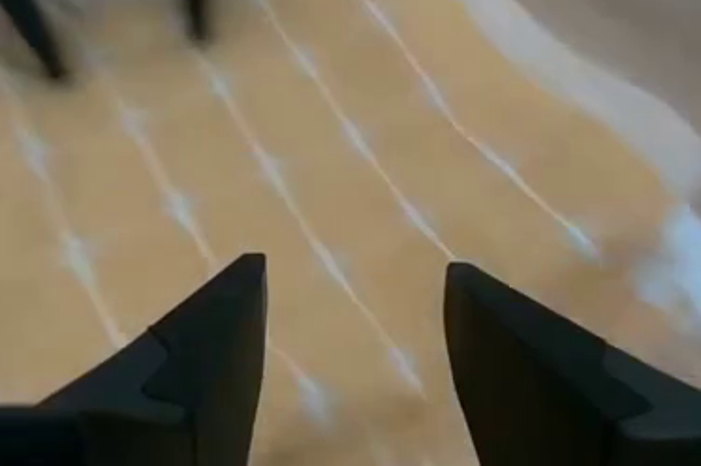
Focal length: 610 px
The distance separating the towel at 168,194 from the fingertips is 8.1 centimetres.
